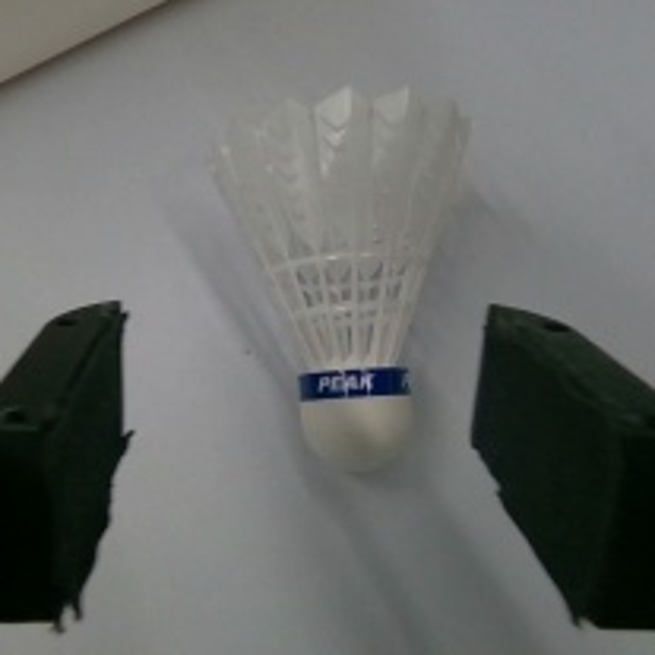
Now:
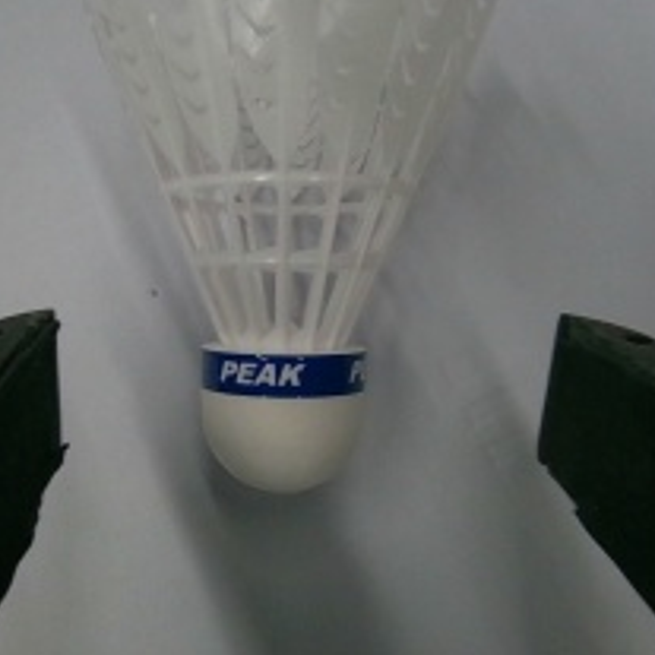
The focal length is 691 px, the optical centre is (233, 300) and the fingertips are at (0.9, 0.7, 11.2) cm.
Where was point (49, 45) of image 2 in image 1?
[155, 188]
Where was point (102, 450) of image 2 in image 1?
[221, 463]
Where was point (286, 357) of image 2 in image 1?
[361, 370]
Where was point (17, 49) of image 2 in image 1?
[132, 191]
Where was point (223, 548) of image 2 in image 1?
[319, 527]
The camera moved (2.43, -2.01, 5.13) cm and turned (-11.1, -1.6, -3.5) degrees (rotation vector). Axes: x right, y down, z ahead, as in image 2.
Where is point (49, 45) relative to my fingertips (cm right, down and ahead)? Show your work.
In image 1: (155, 188)
Lens distortion: small
With the camera's turn undone = (155, 188) rotated by (11.1, 1.6, 3.5) degrees = (182, 41)
Disparity in x = 182 − 49 = 133 px
Pixels from centre = 182 − 233 = -51 px
Depth = (focal length × move right − pixels from centre × move ahead) / disparity = (691 × 2.43 − (-51) × 5.13) / 133 = (1679.13 − (-261.63)) / 133 = 1940.76 / 133 = 14.6 cm
Right of the camera = (x − centre x) × depth / focal length = (49 − 233) × 14.6 / 691 = -3.9 cm
Down from the camera = (y − centre y) × depth / focal length = (45 − 300) × 14.6 / 691 = -5.4 cm
Offset = (right, down, depth) − fingertips = (-3.9, -5.4, 14.6) − (0.9, 0.7, 11.2) = (-4.8, -6.1, 3.4) cm
Is that point where the fingertips would close? no
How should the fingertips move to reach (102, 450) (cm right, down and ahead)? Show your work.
In image 1: (221, 463)
Lens distortion: small
With the camera's turn undone = (221, 463) rotated by (11.1, 1.6, 3.5) degrees = (235, 326)
Disparity in x = 235 − 102 = 133 px
Pixels from centre = 235 − 233 = 2 px
Depth = (focal length × move right − pixels from centre × move ahead) / disparity = (691 × 2.43 − 2 × 5.13) / 133 = (1679.13 − 10.26) / 133 = 1668.87 / 133 = 12.5 cm
Right of the camera = (x − centre x) × depth / focal length = (102 − 233) × 12.5 / 691 = -2.4 cm
Down from the camera = (y − centre y) × depth / focal length = (450 − 300) × 12.5 / 691 = 2.7 cm
Offset = (right, down, depth) − fingertips = (-2.4, 2.7, 12.5) − (0.9, 0.7, 11.2) = (-3.3, 2.0, 1.3) cm
Is that point where the fingertips would close? no
